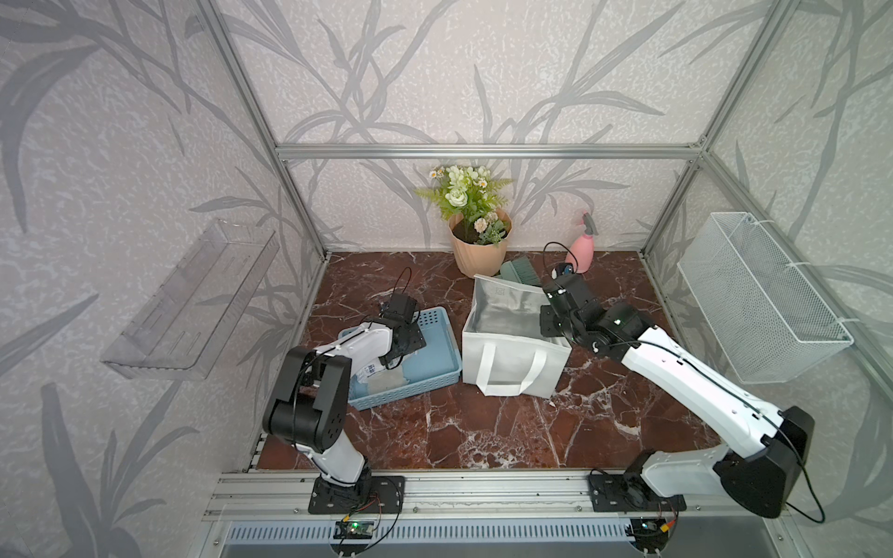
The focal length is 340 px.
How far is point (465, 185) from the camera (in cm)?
93.2
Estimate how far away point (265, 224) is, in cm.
95.7
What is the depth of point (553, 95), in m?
0.874
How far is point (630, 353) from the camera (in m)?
0.493
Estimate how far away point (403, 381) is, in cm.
90.0
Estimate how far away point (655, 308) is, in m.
1.083
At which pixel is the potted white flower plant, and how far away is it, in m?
(479, 227), 1.032 m
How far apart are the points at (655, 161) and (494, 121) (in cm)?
49.8
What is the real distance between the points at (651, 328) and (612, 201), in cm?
73.4
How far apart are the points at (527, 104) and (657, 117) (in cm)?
35.4
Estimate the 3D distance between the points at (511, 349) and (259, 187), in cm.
79.3
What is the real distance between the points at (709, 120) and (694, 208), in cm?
24.4
